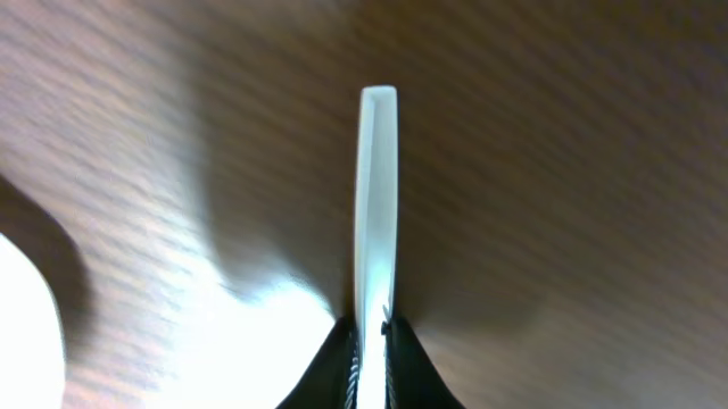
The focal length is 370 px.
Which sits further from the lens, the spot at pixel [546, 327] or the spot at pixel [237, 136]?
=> the spot at pixel [546, 327]
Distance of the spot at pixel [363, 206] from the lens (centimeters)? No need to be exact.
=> 8 cm
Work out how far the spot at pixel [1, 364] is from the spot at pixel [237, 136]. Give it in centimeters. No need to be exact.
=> 9 cm
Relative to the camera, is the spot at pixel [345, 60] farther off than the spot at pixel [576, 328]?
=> no
